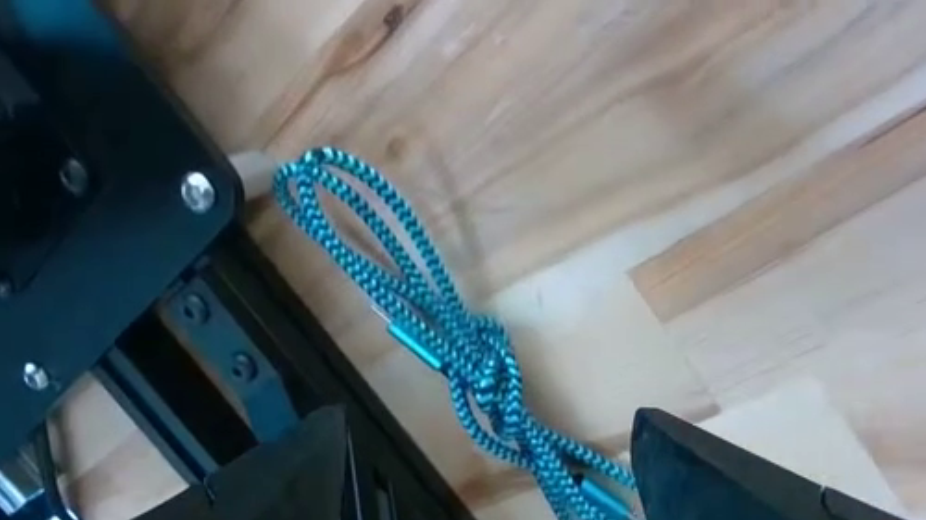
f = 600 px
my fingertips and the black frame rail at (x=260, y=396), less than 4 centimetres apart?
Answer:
No.
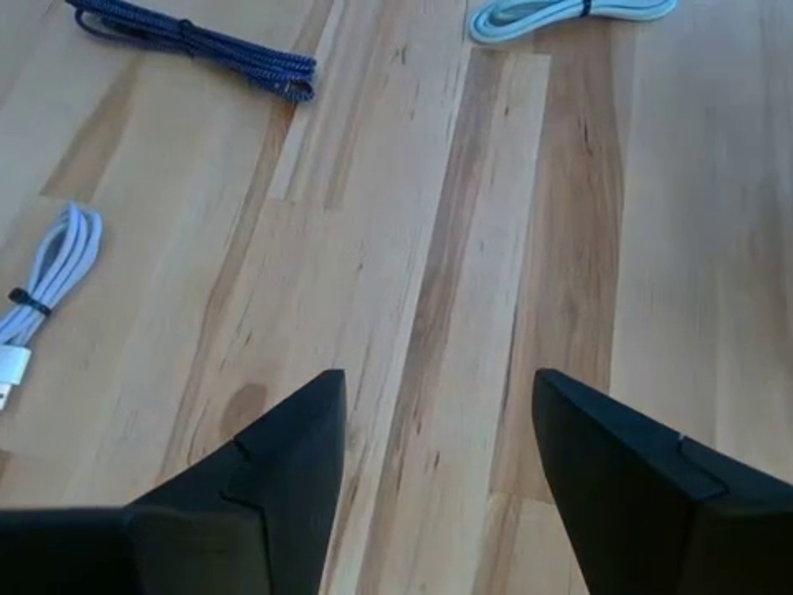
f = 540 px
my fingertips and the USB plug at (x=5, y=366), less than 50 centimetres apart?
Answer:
Yes.
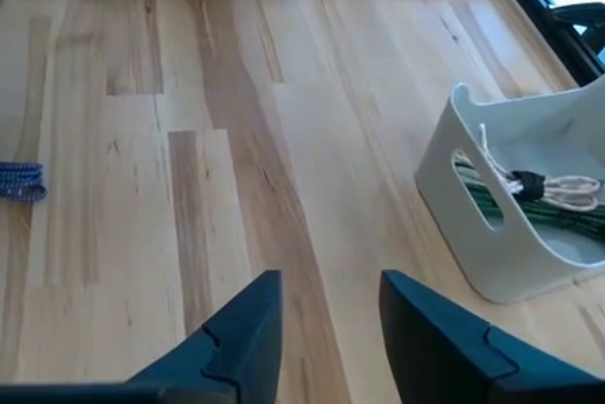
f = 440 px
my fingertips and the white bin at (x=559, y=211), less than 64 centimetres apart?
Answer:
Yes.
